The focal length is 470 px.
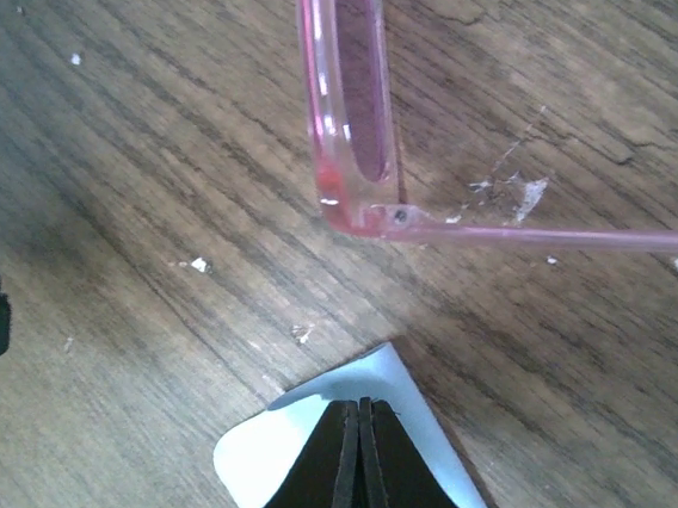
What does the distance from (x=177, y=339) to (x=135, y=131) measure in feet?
0.193

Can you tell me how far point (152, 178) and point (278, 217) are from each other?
0.039 meters

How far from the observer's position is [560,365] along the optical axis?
0.340ft

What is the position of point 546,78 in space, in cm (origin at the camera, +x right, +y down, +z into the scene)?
(4.5, -3.8, 10.0)

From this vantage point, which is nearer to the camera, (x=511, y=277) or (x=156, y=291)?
(x=511, y=277)

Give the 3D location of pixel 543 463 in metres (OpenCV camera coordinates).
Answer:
(0.048, 0.049, 0.106)

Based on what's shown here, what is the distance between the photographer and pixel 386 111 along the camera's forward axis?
0.360ft

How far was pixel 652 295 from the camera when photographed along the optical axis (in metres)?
0.097

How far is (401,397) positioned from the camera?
0.360 feet

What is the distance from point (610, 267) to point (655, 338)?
1.8cm

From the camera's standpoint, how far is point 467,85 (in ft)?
0.344

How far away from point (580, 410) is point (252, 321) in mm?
82

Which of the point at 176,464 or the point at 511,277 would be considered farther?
the point at 176,464

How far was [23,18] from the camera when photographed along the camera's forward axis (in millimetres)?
137

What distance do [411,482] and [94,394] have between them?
116 millimetres

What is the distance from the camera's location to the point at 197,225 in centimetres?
12.6

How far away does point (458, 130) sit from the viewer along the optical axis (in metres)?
0.106

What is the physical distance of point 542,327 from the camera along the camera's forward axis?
0.341ft

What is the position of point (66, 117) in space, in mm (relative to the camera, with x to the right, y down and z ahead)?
(-79, -39, 136)

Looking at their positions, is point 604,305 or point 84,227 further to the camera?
point 84,227

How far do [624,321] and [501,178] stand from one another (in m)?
0.041
